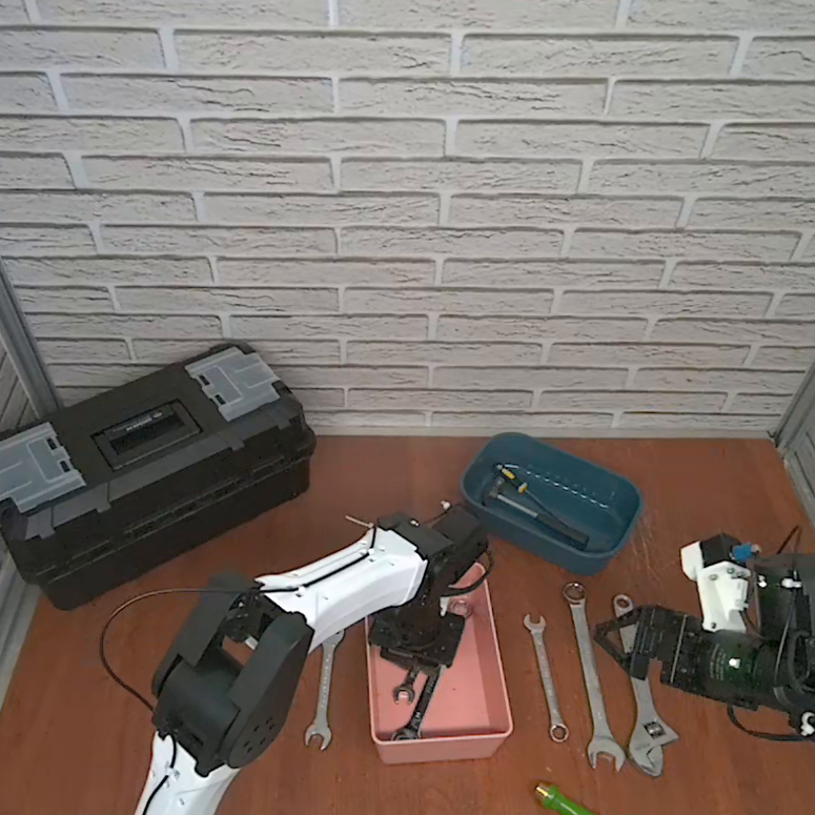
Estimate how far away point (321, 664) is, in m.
0.971
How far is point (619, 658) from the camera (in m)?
0.693
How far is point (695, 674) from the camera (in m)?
0.665
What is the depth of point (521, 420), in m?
1.258
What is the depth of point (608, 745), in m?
0.905
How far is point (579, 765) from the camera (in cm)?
89.4
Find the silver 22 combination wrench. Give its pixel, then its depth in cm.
(603, 746), 90.4 cm
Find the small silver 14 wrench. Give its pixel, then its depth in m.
(557, 729), 0.913 m
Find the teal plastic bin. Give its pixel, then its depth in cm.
(543, 501), 113.7 cm
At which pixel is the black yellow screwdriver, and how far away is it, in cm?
(504, 468), 116.1 cm
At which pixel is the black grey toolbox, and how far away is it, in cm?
(89, 494), 92.1 cm
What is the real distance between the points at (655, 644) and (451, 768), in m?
0.330
